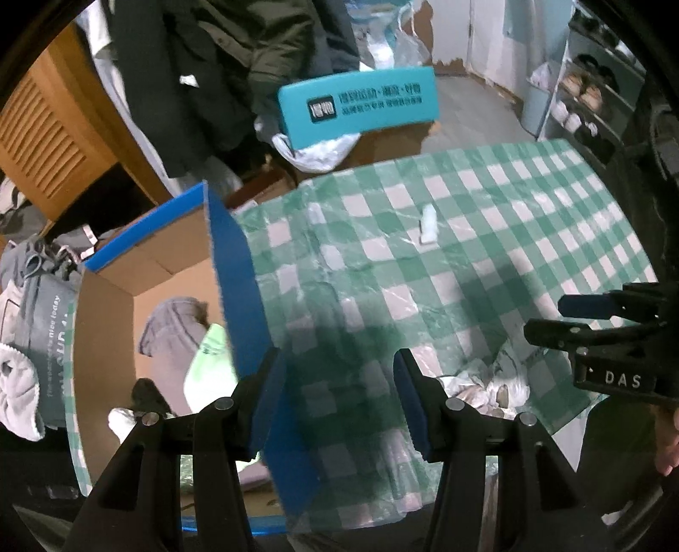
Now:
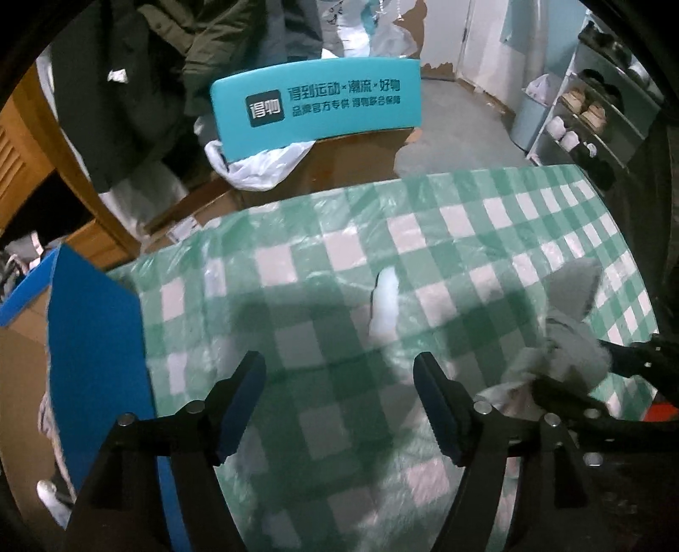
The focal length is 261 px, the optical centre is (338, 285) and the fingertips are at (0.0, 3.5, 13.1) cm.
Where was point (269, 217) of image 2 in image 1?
[347, 178]
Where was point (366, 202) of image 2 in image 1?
[408, 168]
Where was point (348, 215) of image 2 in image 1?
[398, 176]
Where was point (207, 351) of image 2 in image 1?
[314, 257]
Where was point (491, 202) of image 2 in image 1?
[493, 168]
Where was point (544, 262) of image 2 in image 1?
[538, 207]
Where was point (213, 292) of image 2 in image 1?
[316, 221]
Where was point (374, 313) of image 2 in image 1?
[423, 231]
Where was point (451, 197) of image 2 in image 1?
[464, 165]
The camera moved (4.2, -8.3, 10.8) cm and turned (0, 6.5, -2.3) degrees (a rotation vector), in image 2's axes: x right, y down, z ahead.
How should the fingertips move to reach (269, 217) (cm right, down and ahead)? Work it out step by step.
Same point in image 1: (347, 178)
Lens distortion: too large to triangulate
Depth by eye ≈ 21.8 cm
Right of the camera ≈ -6.0 cm
Down from the camera ≈ -6.0 cm
From the fingertips = (right, down, depth) - fingertips = (-6.0, -6.0, 21.8) - (0.0, 3.5, 13.1) = (-6.0, -9.5, 8.7) cm
If I closed now, would that point be between the fingertips? no
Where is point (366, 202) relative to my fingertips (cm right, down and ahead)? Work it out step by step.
Same point in image 1: (408, 168)
Lens distortion: too large to triangulate
Depth by eye ≈ 23.0 cm
Right of the camera ≈ 2.6 cm
Down from the camera ≈ -7.7 cm
From the fingertips = (right, down, depth) - fingertips = (2.6, -7.7, 23.0) - (0.0, 3.5, 13.1) = (2.6, -11.2, 9.9) cm
If I closed now, would that point be between the fingertips? no
